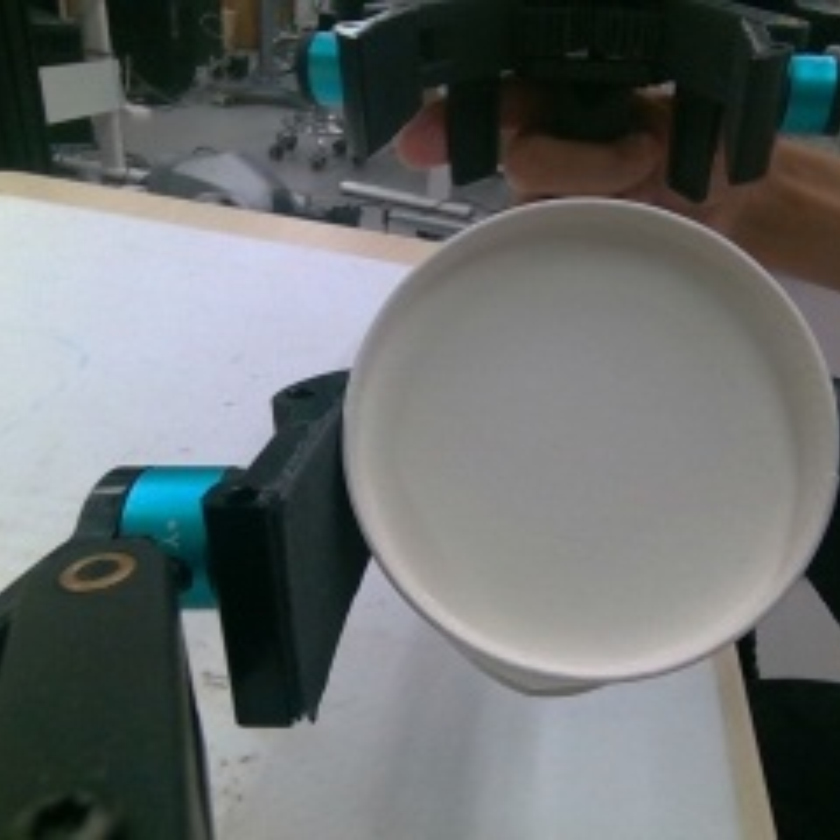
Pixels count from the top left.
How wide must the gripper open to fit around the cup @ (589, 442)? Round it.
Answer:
0.05 m.
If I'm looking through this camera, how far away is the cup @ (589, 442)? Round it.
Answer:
0.08 m.
